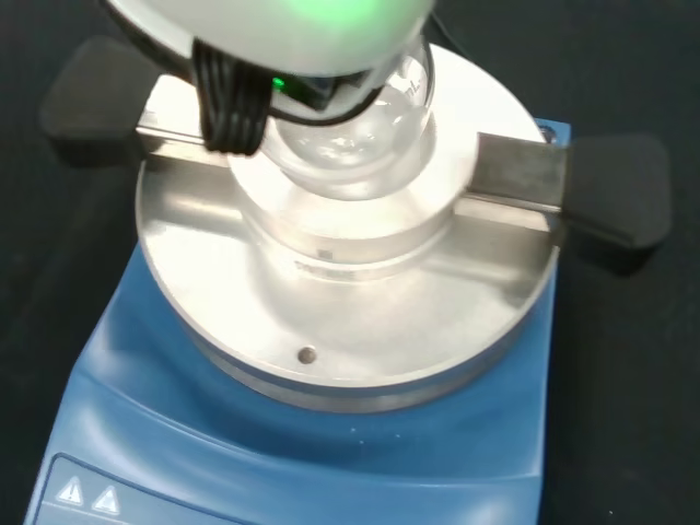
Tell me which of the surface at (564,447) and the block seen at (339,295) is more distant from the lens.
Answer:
the surface at (564,447)
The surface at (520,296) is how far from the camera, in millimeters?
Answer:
215 mm
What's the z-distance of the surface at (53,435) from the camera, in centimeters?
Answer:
22.1 cm
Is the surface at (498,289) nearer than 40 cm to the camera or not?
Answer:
yes
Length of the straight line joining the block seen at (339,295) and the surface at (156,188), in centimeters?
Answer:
7.3 cm
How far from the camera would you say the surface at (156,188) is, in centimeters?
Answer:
22.7 cm
